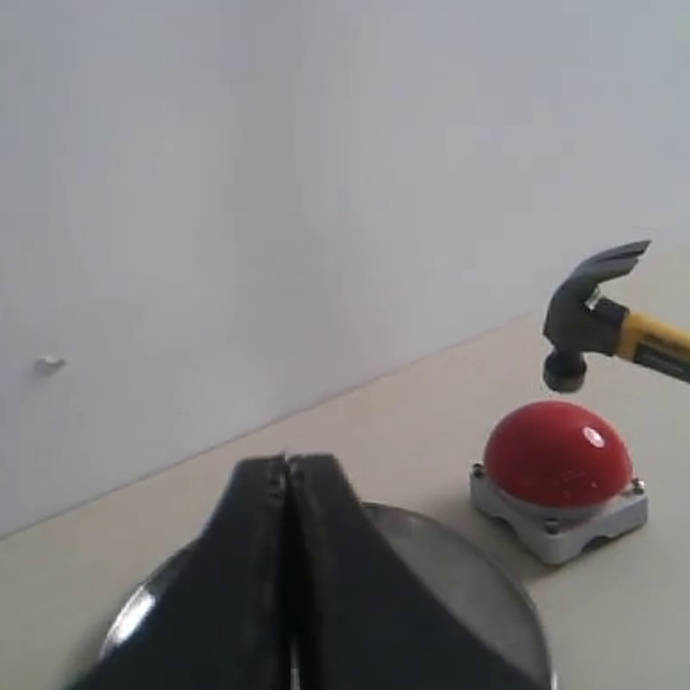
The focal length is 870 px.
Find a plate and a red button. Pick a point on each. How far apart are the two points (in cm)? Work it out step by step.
Plate: at (491, 603), depth ≈ 52.0 cm
Red button: at (560, 453), depth ≈ 54.6 cm
Gap in the image plane ≈ 9.7 cm
Depth gap = 54.6 − 52.0 = 2.6 cm
Straight-line distance = √(gap in the image plane² + depth gap²) = √(9.7² + 2.6²) = 10.0 cm
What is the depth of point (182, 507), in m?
0.660
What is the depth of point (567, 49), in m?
0.737
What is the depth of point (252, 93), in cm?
62.4
